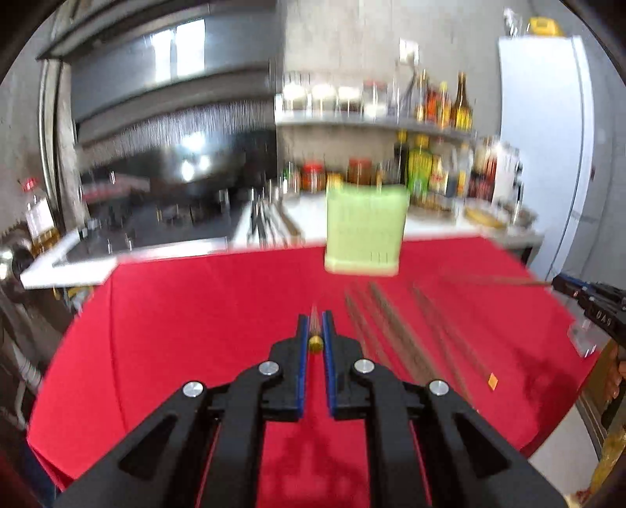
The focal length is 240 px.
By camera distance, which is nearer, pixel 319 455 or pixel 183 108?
pixel 319 455

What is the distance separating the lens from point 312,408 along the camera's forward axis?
22.0 centimetres

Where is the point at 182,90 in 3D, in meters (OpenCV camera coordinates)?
(-0.455, -0.606, 0.591)

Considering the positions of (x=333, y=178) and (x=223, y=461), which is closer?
(x=223, y=461)

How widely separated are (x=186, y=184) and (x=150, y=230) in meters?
0.23

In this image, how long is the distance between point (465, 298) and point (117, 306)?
63.0 cm

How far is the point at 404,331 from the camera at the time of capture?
30.4cm

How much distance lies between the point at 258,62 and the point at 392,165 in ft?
2.04

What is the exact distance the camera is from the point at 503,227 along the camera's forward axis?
1.989ft

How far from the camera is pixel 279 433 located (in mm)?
195

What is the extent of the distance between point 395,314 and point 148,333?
0.37 meters

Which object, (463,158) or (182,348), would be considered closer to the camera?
(182,348)

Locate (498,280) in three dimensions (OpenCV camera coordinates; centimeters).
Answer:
(38.9, 3.7, 39.3)

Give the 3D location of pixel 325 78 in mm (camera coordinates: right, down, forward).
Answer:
(48, -665, 679)

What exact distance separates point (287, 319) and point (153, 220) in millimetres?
641

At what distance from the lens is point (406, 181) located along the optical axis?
0.88 m

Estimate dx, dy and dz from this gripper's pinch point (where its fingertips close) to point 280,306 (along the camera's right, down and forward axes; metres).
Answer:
(-0.048, 0.031, 0.226)

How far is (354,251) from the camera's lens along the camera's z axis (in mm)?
423

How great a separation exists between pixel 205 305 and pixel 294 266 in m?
0.18

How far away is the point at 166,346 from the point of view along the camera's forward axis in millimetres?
279

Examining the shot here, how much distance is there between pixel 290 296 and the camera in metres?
0.38

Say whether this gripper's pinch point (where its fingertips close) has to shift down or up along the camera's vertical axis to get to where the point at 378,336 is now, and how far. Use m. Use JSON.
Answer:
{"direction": "down", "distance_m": 0.063}

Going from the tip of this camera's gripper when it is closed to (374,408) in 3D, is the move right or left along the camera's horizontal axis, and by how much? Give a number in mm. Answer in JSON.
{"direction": "right", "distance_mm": 18}

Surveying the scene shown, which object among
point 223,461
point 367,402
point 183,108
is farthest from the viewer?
point 183,108

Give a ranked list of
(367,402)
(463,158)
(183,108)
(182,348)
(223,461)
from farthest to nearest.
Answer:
(463,158), (183,108), (182,348), (367,402), (223,461)

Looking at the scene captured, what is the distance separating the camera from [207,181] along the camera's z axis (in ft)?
1.77

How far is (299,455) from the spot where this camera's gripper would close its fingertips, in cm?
15.4
